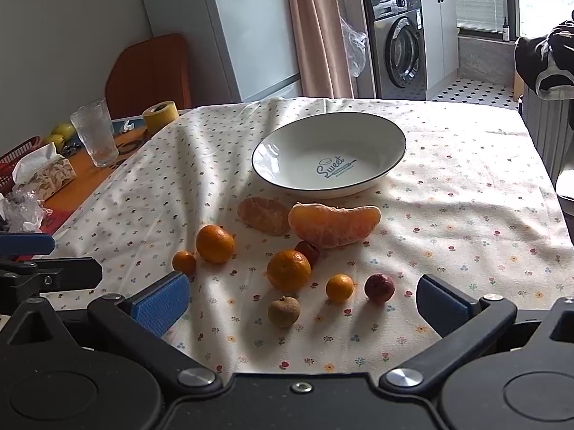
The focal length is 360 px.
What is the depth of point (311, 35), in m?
1.36
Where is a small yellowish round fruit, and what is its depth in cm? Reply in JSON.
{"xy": [184, 261], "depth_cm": 36.1}
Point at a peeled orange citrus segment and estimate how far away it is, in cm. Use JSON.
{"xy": [326, 227], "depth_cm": 35.1}
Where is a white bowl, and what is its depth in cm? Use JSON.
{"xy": [329, 154], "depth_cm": 51.2}
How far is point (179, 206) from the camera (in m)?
0.48
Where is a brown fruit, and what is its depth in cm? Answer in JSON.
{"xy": [284, 313], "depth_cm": 28.7}
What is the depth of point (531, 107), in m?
1.11
